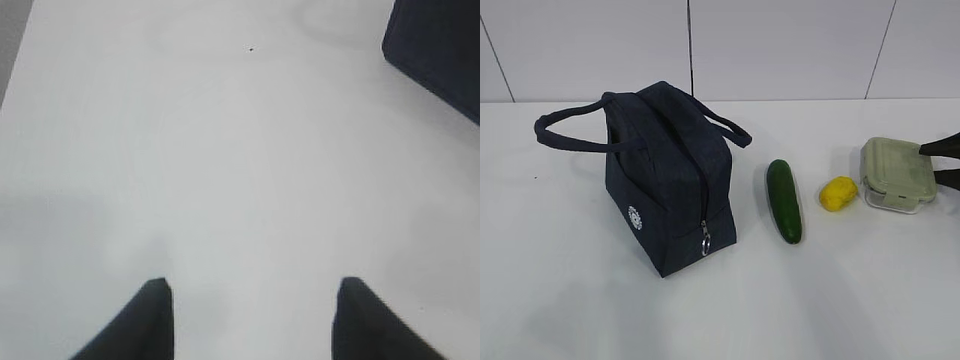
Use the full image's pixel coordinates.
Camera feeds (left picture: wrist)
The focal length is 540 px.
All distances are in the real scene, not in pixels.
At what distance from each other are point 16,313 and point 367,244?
0.230 meters

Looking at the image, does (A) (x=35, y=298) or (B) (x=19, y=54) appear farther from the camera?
(B) (x=19, y=54)

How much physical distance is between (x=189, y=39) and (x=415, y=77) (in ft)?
0.682

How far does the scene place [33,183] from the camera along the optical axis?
412 mm

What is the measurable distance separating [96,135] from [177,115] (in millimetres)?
67

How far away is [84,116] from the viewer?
0.453 meters

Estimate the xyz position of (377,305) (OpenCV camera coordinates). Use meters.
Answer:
(0.026, 0.024, 0.102)

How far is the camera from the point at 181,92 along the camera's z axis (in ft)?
1.516

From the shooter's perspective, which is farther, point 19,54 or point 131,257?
point 19,54

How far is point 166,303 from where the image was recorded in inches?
4.25

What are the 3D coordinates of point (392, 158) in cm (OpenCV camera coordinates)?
(11.3, -1.5, 39.9)

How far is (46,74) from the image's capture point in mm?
492

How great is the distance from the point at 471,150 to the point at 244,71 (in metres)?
0.197

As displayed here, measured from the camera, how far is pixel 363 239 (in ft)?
1.174

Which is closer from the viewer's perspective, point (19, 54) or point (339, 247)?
point (339, 247)

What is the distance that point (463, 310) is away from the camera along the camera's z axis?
32.2 centimetres

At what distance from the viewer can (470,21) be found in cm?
36.8

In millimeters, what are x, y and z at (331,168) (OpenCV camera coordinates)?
(68, -8, 397)

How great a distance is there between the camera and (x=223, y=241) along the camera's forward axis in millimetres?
366

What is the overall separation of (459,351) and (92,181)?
0.898 feet

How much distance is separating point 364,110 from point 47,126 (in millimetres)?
261
